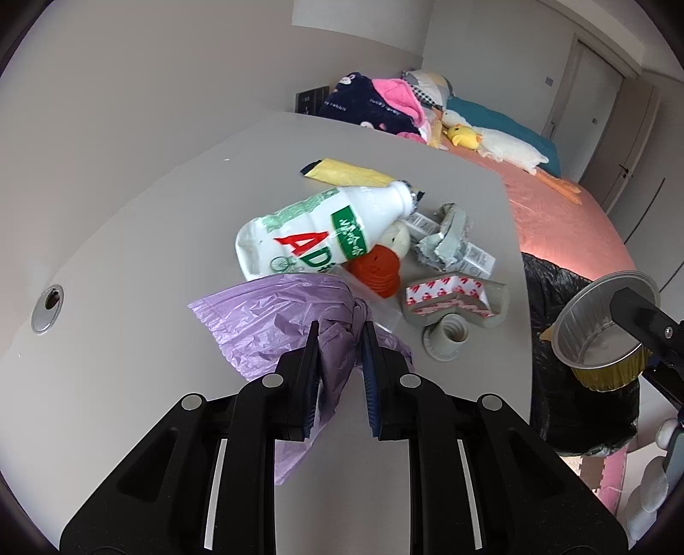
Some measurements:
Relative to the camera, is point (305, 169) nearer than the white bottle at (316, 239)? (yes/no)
No
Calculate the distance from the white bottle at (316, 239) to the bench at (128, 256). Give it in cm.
20.3
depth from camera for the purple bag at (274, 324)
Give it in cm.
12.3
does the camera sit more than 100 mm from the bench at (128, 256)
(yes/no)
Yes
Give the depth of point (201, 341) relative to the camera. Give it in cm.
16.6
